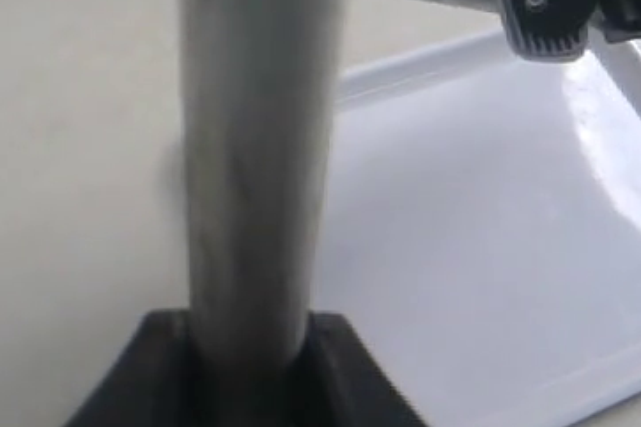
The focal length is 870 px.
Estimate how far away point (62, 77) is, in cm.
43.8
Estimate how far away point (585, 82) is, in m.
0.475
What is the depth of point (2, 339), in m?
0.370
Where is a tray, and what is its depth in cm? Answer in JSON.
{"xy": [540, 245], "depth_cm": 42.1}
